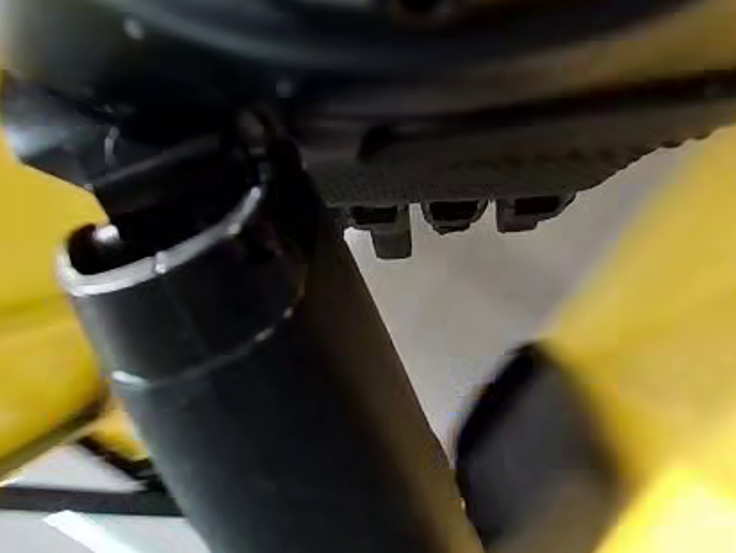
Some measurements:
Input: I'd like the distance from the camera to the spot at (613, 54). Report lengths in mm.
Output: 54
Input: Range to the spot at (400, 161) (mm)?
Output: 67
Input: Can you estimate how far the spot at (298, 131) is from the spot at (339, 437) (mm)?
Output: 35
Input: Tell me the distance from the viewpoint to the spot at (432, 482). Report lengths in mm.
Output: 72
